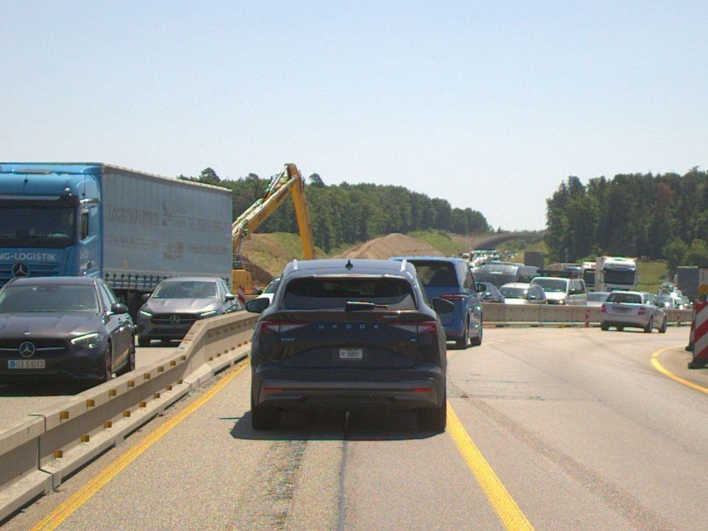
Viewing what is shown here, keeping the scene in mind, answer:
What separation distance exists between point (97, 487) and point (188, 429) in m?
5.47

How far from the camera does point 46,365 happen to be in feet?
87.2

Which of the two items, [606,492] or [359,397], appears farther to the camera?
[359,397]

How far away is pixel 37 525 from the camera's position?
12.7 meters

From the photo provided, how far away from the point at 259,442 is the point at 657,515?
19.5 feet

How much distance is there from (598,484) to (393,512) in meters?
2.54

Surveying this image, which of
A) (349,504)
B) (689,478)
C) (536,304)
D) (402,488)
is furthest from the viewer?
(536,304)

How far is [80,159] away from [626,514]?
38.0 metres

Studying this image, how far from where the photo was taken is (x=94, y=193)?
158 feet

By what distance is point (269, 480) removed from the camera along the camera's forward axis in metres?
15.4

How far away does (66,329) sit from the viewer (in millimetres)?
26647

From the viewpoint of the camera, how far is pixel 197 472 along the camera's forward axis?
16037 mm

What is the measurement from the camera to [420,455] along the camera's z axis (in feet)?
57.8

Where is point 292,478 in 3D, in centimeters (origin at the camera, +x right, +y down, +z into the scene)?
(-44, 152, 1559)

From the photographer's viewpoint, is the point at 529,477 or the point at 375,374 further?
the point at 375,374

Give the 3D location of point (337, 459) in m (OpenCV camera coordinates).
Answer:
(-0.13, 1.52, 17.17)

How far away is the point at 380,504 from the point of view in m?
14.0

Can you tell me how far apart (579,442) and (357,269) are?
254cm

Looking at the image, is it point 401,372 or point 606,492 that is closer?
point 606,492

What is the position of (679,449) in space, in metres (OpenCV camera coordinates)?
(2.84, 1.60, 18.92)

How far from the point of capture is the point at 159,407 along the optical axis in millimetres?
21039

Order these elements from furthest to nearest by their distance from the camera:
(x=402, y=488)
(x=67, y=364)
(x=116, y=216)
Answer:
1. (x=116, y=216)
2. (x=67, y=364)
3. (x=402, y=488)

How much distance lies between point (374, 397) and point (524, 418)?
404cm
